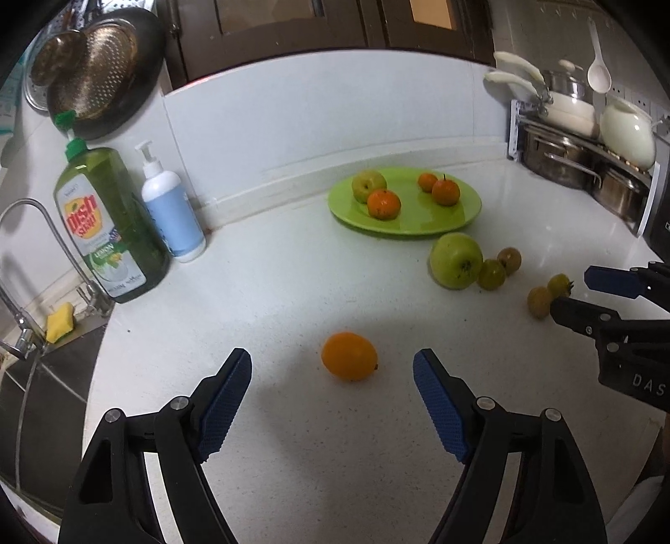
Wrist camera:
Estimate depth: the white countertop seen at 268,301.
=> 251 mm
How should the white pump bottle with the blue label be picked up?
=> Grip its body upright, avoiding the pump.
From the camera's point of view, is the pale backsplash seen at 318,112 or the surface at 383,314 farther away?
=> the pale backsplash seen at 318,112
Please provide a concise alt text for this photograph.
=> Black gripper jaws extend over a pale kitchen counter with fruit, a sink and cookware around it.
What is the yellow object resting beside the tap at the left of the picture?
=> It appears to be a yellow cleaning sponge.
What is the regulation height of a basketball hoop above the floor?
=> Ten feet, or about 3.05 metres.
